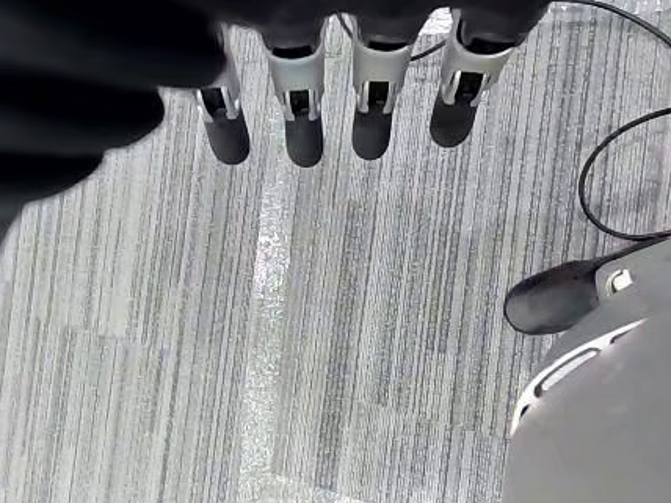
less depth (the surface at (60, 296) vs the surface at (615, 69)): the surface at (615, 69)
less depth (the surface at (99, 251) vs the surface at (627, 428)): the surface at (627, 428)
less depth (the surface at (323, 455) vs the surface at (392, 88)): the surface at (392, 88)
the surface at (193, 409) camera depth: 724 millimeters
